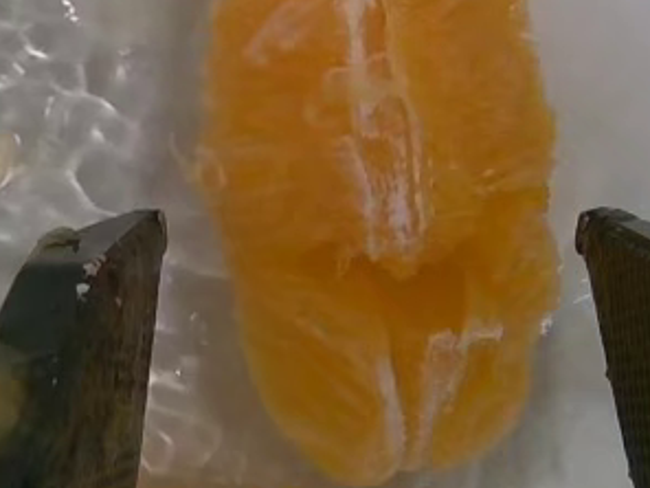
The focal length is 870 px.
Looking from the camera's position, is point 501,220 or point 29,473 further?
point 501,220

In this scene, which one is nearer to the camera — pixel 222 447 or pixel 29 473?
pixel 29 473

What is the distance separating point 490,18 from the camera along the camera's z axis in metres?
0.098

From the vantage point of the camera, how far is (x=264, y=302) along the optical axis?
9.9 cm

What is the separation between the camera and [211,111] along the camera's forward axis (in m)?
0.099

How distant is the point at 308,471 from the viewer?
0.110 meters

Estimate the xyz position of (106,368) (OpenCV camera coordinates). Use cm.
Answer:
(-2.1, 1.2, 8.5)

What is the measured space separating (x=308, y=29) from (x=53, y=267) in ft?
0.126

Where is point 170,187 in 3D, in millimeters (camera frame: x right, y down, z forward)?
(-20, -7, 107)

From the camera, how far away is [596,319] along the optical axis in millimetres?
112

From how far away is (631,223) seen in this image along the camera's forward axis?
4.00 inches

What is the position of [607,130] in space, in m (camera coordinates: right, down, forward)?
(0.035, -0.014, 0.109)

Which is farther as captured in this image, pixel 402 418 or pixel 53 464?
pixel 402 418

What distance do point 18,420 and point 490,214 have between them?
0.180 ft

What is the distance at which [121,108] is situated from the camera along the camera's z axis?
106 mm

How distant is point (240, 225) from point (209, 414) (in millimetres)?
25

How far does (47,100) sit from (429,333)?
0.054 m

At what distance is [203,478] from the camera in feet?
0.351

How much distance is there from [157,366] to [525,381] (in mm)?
45

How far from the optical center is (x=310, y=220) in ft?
0.314

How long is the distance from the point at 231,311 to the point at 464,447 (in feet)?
0.106
